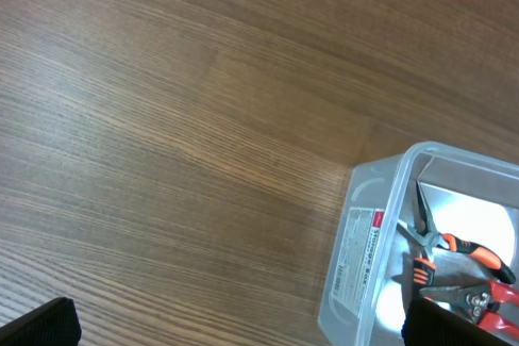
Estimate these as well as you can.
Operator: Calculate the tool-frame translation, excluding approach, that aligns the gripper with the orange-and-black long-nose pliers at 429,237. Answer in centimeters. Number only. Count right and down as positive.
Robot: [17.8, 11.2]
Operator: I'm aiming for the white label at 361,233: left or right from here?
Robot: right
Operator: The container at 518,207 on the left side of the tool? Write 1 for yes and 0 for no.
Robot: 0
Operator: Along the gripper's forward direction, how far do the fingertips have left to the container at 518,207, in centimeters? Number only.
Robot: 25.1
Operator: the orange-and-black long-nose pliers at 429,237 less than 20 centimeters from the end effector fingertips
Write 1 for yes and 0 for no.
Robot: 0
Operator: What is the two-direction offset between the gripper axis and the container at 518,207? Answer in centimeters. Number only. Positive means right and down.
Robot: [29.3, 10.2]
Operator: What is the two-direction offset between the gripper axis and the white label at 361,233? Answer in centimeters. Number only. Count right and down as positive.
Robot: [9.3, 7.7]
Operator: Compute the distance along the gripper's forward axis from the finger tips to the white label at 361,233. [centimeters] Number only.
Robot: 16.2
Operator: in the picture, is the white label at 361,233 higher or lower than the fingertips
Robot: higher
